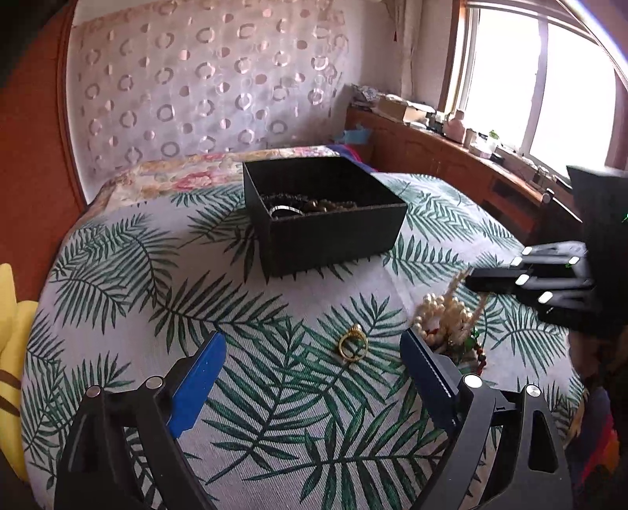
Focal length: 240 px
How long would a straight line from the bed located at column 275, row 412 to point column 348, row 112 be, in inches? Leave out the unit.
93.4
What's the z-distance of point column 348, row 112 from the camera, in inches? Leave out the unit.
74.8
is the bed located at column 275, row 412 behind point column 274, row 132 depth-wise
No.
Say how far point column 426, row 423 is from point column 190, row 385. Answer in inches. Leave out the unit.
5.5
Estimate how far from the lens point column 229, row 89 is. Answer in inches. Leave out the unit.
56.0
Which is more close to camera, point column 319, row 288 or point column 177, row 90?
point column 319, row 288
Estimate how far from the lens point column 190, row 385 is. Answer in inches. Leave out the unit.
2.8
